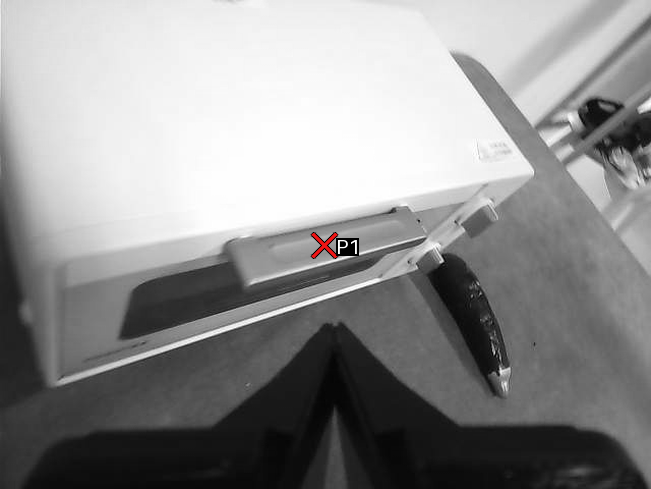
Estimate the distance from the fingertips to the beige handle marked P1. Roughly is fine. ~14 cm
